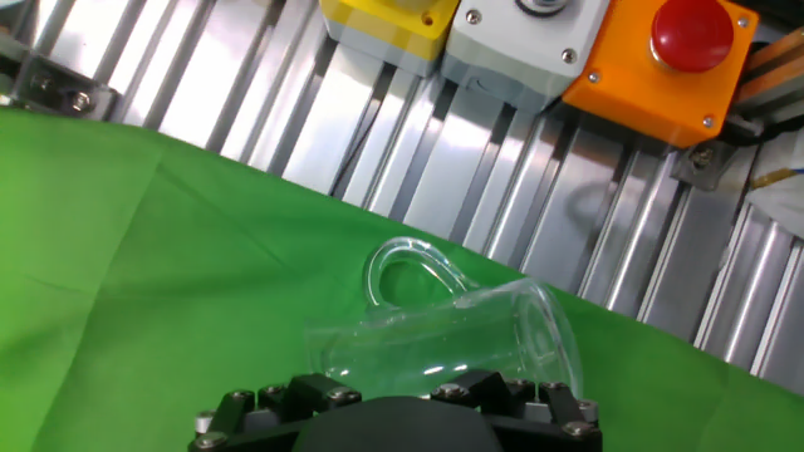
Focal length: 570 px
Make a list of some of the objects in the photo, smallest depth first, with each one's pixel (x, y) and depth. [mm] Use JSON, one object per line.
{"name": "orange emergency stop box", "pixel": [667, 70], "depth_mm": 292}
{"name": "black metal bracket", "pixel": [30, 80], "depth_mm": 317}
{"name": "green cloth", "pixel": [147, 278], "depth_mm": 333}
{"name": "clear glass mug", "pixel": [515, 329], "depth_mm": 333}

